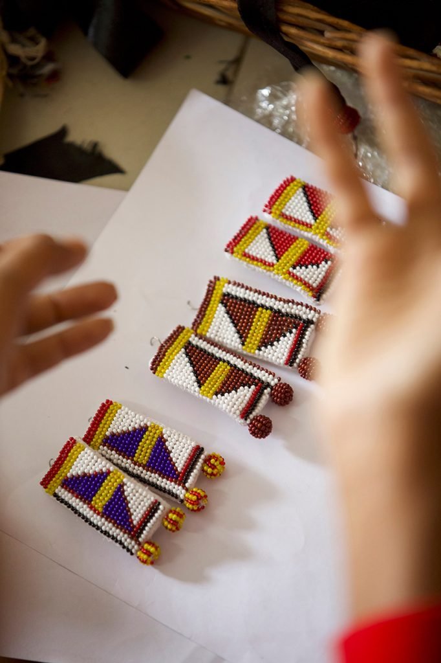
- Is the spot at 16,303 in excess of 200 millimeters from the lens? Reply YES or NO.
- YES.
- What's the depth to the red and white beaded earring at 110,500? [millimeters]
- 427 millimeters.
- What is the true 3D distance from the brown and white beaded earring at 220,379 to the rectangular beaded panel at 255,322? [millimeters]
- 31 millimeters.
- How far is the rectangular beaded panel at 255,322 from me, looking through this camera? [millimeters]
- 449 millimeters.
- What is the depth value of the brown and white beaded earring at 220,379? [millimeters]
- 440 millimeters.
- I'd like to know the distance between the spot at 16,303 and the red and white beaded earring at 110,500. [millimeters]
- 114 millimeters.
